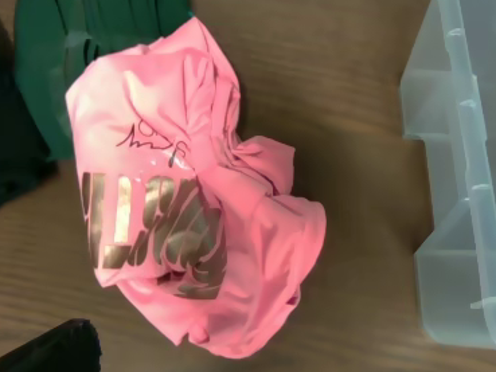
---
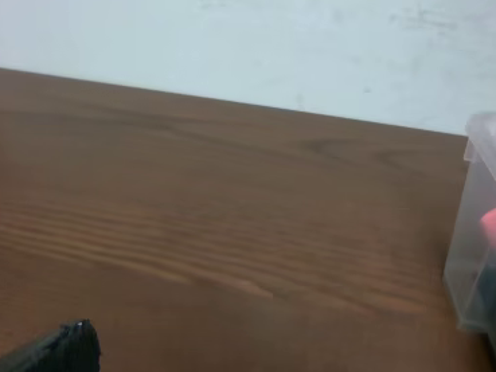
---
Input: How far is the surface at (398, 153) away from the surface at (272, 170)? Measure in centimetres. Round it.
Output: roughly 17cm
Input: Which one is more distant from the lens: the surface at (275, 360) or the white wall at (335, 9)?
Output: That would be the white wall at (335, 9).
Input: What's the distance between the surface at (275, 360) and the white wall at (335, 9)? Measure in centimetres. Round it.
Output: Roughly 43cm in a straight line.
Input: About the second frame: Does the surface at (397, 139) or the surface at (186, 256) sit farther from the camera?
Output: The more distant is the surface at (397, 139).
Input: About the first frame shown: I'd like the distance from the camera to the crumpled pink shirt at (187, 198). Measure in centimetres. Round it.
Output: About 29cm.
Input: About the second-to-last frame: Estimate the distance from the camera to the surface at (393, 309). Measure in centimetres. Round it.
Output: Looks like 32cm.
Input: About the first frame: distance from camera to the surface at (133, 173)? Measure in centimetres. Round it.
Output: It's about 30cm away.
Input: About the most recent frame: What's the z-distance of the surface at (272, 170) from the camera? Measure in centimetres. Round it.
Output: Depth: 48cm.
